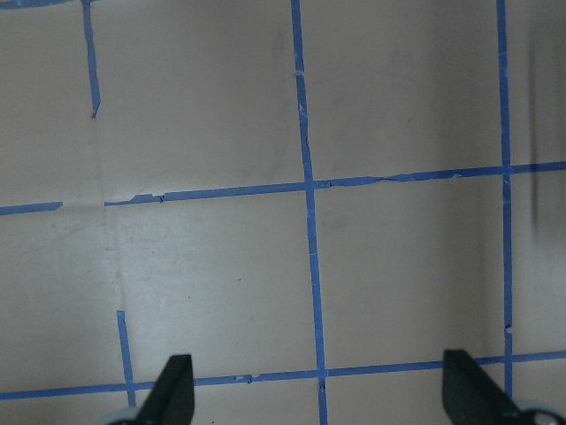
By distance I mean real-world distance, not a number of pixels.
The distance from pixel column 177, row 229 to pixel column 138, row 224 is 4.8 cm.
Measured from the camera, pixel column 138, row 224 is 50.2 cm away.
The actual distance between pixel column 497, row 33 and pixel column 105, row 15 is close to 45.8 cm.
